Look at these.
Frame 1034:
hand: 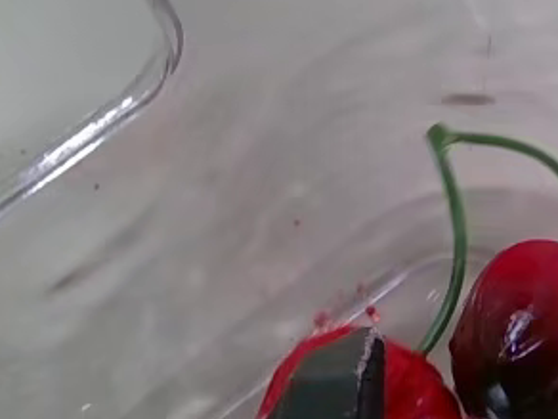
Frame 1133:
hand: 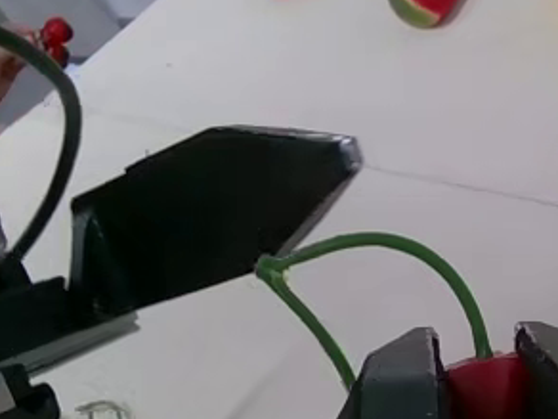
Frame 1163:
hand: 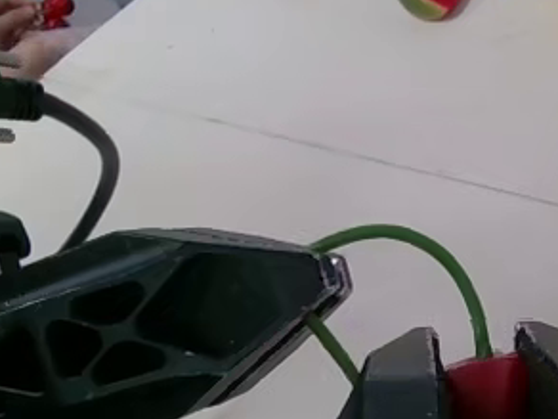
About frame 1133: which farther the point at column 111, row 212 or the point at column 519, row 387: the point at column 111, row 212
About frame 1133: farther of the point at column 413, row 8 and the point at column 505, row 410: the point at column 413, row 8
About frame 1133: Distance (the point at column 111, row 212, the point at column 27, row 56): 6.7 centimetres
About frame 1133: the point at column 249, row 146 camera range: 14.3 centimetres
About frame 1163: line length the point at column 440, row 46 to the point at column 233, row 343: 40.4 centimetres
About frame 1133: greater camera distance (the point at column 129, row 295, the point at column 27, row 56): the point at column 27, row 56
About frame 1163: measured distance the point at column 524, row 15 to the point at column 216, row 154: 21.0 centimetres
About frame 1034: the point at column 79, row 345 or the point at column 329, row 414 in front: the point at column 329, row 414
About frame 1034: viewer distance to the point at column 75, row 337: 14.3 centimetres
